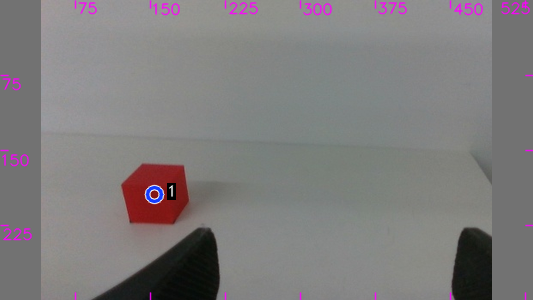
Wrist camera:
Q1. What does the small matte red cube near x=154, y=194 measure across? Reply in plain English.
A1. Edge to edge, the small matte red cube near x=154, y=194 spans 0.070m.

